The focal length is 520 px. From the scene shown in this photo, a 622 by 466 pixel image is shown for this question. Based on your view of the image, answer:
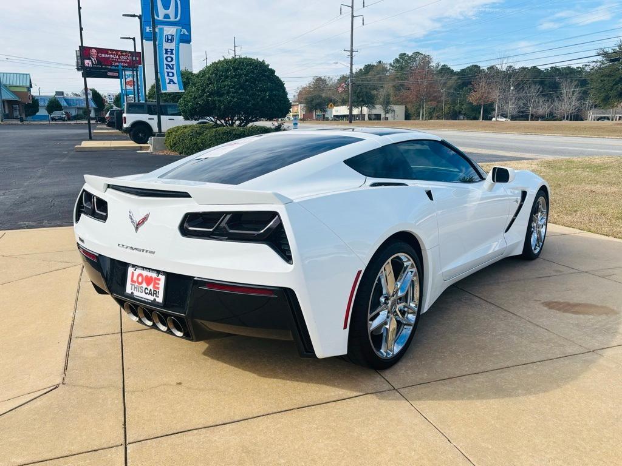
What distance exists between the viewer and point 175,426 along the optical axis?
2535 millimetres

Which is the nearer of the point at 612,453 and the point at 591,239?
the point at 612,453

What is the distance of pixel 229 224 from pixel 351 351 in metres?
0.98

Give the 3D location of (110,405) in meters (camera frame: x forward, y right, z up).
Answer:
(2.72, -1.05, -0.91)

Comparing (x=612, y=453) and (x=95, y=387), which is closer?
(x=612, y=453)

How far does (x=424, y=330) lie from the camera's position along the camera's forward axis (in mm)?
3682

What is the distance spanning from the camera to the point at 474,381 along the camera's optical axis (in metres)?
2.95

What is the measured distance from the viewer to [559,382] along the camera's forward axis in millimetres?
2945

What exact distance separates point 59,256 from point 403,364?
4.04m

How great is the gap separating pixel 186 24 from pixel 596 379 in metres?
33.3

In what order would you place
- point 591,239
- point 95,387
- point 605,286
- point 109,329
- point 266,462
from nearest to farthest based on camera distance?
point 266,462 → point 95,387 → point 109,329 → point 605,286 → point 591,239

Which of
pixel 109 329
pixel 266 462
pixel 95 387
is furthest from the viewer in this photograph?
pixel 109 329

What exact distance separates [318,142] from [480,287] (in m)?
2.03

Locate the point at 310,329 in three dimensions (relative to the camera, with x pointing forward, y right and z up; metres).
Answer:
(2.57, 0.00, -0.48)

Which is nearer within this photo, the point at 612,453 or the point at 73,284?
the point at 612,453

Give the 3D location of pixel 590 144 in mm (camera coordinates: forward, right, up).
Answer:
(24812, 13373, 4235)

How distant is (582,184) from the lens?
10.4 m

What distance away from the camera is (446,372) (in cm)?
307

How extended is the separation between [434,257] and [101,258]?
2.11m

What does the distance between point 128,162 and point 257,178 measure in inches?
587

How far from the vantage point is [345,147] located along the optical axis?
3418mm

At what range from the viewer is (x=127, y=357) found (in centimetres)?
326

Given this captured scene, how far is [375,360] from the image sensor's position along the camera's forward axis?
2955 millimetres
